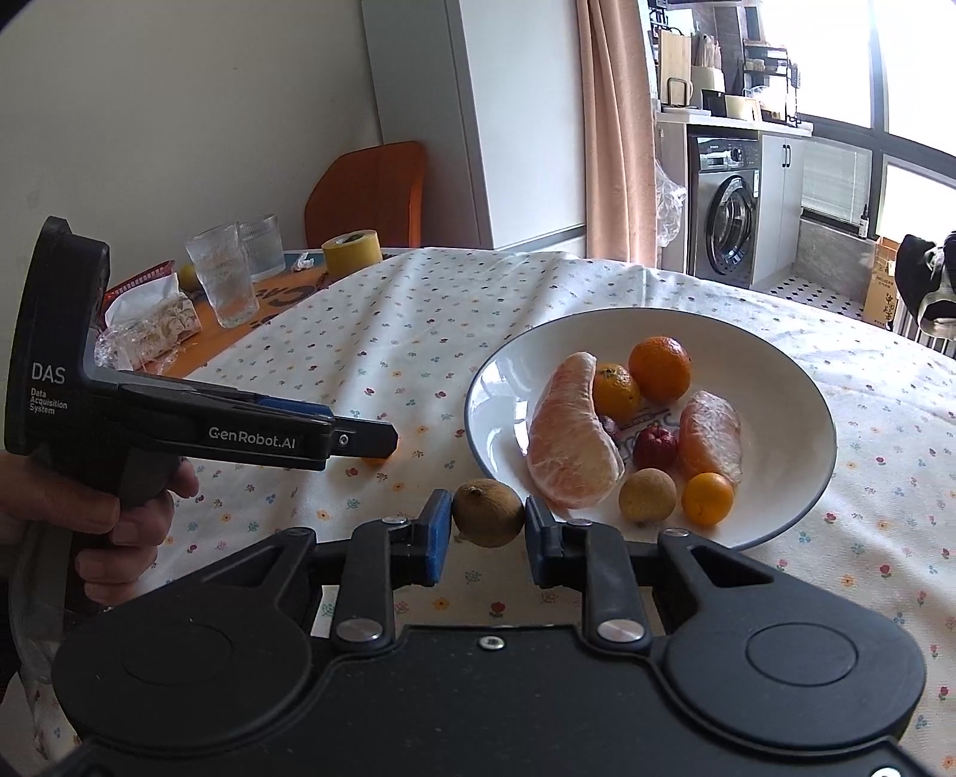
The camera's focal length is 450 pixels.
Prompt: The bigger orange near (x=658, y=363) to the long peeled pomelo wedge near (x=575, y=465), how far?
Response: 9.2 cm.

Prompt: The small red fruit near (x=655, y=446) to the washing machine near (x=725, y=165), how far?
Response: 172.2 cm.

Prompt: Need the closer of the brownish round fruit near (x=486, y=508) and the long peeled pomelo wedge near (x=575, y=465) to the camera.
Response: The brownish round fruit.

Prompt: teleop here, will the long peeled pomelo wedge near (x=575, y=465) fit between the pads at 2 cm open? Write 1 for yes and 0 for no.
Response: 0

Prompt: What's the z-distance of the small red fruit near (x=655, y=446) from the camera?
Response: 21.9 cm.

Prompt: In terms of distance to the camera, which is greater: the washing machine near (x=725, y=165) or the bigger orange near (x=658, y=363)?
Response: The washing machine.

